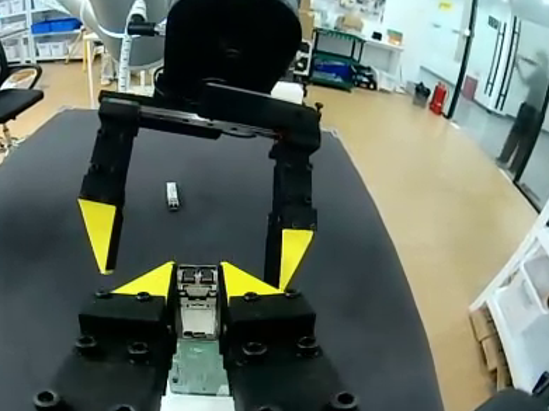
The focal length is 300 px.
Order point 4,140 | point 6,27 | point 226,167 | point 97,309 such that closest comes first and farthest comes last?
point 97,309
point 226,167
point 4,140
point 6,27

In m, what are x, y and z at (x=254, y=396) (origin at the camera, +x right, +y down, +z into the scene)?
(-0.002, 0.044, 0.058)

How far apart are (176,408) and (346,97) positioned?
3.60 meters

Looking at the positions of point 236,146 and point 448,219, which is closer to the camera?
point 236,146

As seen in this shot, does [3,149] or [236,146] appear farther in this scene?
[3,149]

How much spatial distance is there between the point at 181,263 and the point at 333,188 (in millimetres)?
292

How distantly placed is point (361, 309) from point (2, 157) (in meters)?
2.25

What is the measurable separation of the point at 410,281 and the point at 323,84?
2.85 metres

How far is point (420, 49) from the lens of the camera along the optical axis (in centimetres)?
388.0

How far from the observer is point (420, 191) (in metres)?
2.02

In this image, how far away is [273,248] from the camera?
0.17m

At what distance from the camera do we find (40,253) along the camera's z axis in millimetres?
277

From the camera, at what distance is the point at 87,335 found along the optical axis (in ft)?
0.21

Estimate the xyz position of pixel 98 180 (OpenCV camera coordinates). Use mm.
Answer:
(-88, -11, 131)

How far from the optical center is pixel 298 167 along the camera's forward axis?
0.581 ft

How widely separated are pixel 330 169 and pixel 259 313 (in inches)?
19.87

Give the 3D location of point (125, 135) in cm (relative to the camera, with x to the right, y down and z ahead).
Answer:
(-8.1, -3.8, 14.4)

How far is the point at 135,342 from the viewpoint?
2.68 inches

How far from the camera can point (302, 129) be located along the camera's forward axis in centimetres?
17.5

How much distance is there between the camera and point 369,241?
1.390 ft

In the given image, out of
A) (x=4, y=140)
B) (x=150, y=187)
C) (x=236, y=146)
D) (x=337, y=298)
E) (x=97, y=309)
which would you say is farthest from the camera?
(x=4, y=140)

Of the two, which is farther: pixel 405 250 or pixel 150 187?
pixel 405 250

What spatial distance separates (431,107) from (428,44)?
1.10 meters
